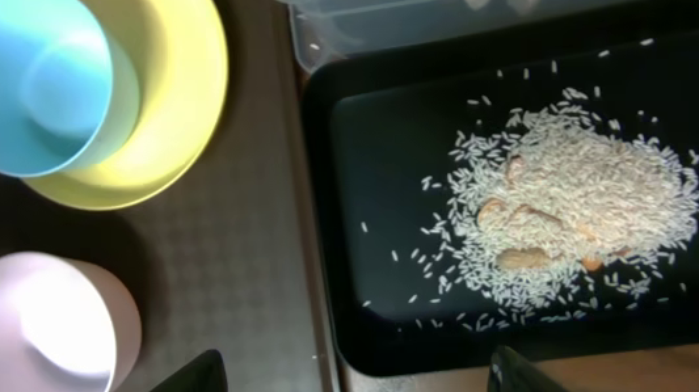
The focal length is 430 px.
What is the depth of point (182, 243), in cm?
30.3
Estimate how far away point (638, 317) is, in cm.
26.3
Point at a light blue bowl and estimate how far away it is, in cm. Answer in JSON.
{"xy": [39, 79], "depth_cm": 30.6}
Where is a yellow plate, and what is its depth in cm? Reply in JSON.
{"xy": [167, 29], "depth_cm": 29.5}
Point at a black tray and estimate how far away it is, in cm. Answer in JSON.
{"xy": [386, 109], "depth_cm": 28.2}
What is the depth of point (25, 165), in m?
0.28
